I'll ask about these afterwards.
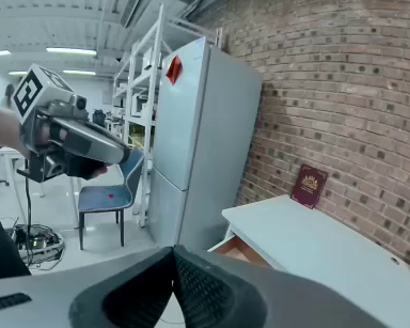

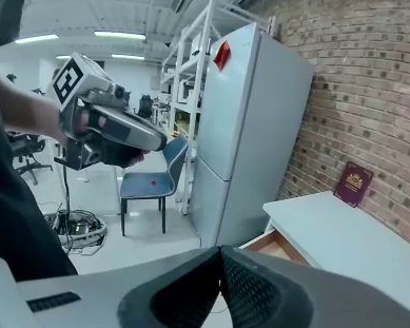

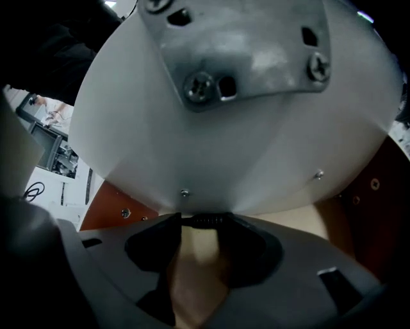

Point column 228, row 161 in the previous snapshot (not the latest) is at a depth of 0.852 meters.
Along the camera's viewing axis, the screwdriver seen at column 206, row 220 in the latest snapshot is 0.096 meters out.
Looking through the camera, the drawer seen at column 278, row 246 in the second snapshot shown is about 0.659 meters away.
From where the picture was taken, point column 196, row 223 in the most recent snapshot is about 0.097 meters away.
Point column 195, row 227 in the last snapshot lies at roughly 0.098 meters from the camera.
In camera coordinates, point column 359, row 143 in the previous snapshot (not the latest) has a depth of 0.644 meters.
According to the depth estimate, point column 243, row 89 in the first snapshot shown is 0.973 meters from the camera.
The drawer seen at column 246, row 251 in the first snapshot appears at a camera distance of 0.714 meters.
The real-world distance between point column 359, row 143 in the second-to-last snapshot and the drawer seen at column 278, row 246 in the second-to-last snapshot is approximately 0.725 meters.
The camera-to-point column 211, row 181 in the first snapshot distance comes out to 1.054 meters.
